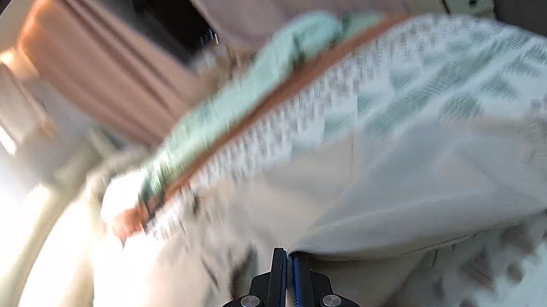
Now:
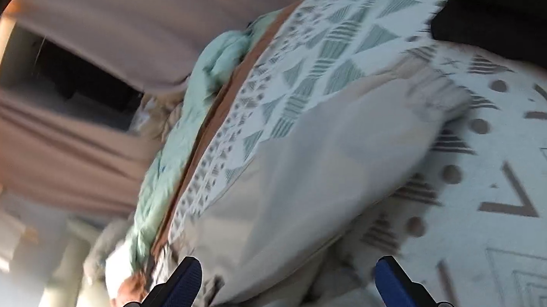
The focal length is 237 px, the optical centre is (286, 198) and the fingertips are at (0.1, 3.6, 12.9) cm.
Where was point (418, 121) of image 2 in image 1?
[540, 181]
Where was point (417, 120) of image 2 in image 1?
[539, 180]
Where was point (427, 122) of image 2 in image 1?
out of view
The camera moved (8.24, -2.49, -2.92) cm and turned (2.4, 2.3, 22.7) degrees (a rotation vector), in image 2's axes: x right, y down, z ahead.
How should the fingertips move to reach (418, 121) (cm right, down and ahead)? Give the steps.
Match in image 1: (540, 181)
Lens distortion: too large to triangulate
Depth ≈ 14.1 cm
Right of the camera ≈ 9.2 cm
Down from the camera ≈ -5.4 cm
From the fingertips = (right, down, depth) - fingertips = (9.2, -5.4, 14.1) - (0.1, 3.6, 12.9) = (9.1, -9.0, 1.2) cm
Would the fingertips close on that exact spot? no
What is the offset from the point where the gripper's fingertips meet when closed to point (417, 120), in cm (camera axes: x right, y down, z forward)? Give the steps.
Match in image 1: (539, 180)
Lens distortion: too large to triangulate
Depth ≈ 14.2 cm
Right of the camera ≈ 9.2 cm
Down from the camera ≈ -5.5 cm
From the fingertips = (right, down, depth) - fingertips = (9.2, -5.5, 14.2) - (0.1, 3.6, 12.9) = (9.1, -9.1, 1.3) cm
Would the fingertips close on that exact spot? no
